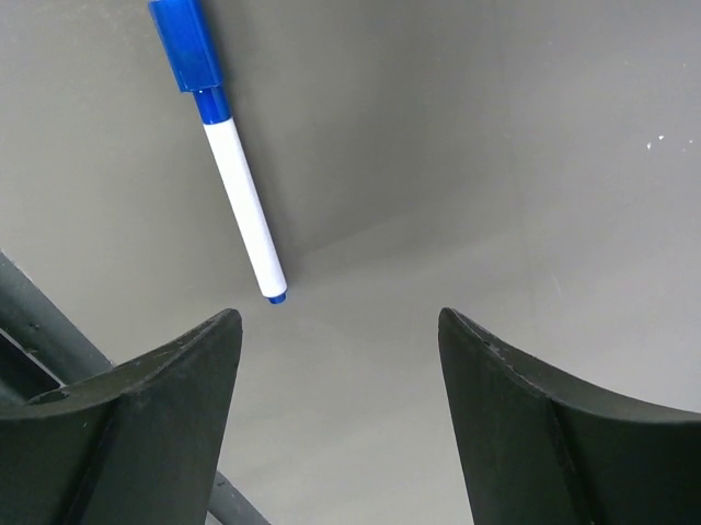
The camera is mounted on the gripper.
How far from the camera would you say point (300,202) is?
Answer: 15.6 cm.
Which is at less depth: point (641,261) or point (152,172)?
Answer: Point (152,172).
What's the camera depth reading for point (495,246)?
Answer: 18.1 cm.
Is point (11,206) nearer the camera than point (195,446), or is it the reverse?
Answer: Point (195,446).
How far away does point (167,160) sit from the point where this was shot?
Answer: 14.0 cm.
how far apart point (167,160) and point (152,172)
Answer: 0.7 cm.
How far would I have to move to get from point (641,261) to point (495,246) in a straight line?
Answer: 7.9 cm.
